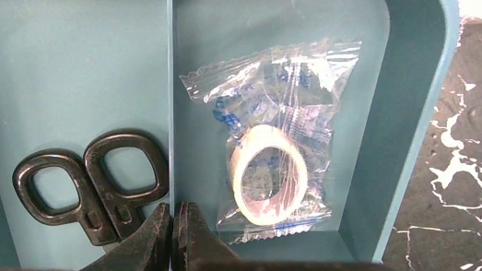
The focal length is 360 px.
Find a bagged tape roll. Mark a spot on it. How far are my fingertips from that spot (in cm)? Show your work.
Where the fingertips would meet: pixel (174, 209), depth: about 14.9 cm
Bagged tape roll: pixel (270, 211), depth: about 15.4 cm
Ahead = object depth - fingertip depth = 15.4 - 14.9 = 0.5 cm
Right of the fingertips: about 4.0 cm
Down from the fingertips: about 0.2 cm
Straight-line distance = sqrt(ahead^2 + right^2 + down^2) = sqrt(0.5^2 + 4.0^2 + 0.2^2) = 4.0 cm
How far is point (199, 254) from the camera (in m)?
0.088
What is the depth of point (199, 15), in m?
0.123
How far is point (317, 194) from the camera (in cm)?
16.3
